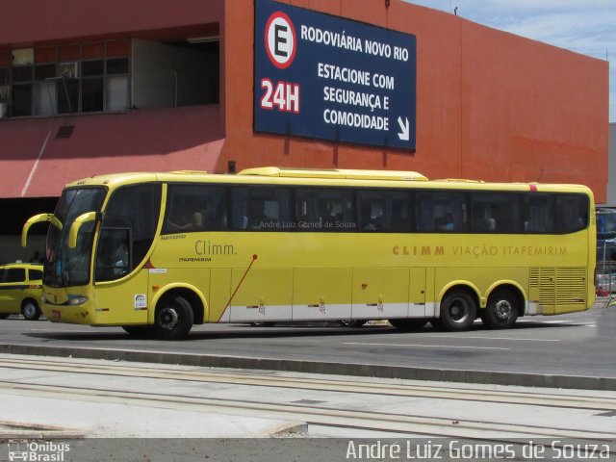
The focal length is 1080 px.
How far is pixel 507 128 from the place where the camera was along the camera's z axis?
45750mm

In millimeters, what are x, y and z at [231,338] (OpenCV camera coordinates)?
(-1628, 2283, 22984)

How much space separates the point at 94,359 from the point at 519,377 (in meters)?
7.11

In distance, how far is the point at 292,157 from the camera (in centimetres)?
3600

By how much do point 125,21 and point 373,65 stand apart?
357 inches

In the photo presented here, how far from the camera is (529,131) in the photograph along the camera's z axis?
46969 mm

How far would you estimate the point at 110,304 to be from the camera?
69.7ft

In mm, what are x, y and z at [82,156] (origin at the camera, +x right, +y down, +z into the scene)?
(-7480, -2472, 35812)

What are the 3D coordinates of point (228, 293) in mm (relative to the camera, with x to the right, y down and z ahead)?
(-1656, 1294, 22531)

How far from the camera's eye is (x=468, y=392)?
520 inches

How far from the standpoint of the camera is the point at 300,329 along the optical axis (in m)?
26.8

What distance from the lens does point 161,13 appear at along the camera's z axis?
35062mm

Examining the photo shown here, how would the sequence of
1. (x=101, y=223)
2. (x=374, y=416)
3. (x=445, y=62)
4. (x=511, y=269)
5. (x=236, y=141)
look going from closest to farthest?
(x=374, y=416)
(x=101, y=223)
(x=511, y=269)
(x=236, y=141)
(x=445, y=62)

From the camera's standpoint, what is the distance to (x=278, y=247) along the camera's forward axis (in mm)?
22984

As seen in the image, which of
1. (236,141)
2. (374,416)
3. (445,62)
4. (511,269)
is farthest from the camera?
(445,62)

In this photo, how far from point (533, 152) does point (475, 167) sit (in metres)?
4.53

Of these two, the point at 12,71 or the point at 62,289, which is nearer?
the point at 62,289

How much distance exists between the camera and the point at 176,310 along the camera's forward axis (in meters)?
22.1

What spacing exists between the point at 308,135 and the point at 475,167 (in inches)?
399

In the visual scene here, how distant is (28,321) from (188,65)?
38.8 ft

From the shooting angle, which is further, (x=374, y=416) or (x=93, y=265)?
(x=93, y=265)

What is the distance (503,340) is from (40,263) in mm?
19329

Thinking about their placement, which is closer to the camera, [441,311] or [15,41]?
[441,311]
